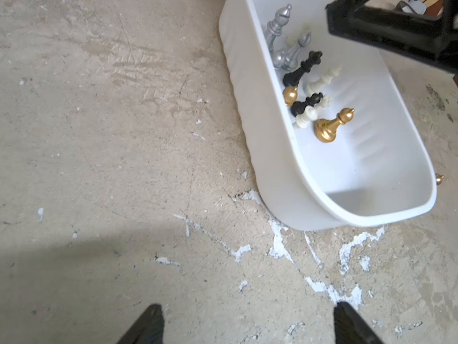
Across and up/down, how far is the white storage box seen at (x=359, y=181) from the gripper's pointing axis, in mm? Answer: Right by 113 millimetres; down by 57 millimetres
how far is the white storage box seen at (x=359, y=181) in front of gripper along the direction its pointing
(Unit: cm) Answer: 18.7 centimetres
